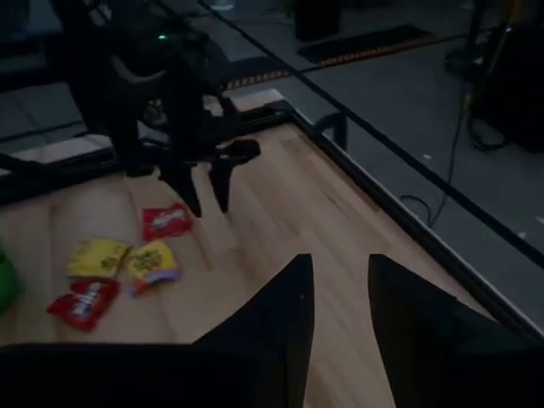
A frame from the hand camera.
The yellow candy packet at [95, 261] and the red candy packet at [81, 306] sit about 8 cm from each other.
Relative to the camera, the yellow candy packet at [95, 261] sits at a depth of 55 cm.
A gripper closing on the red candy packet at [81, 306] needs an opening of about 6 cm.
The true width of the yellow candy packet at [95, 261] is 8 cm.
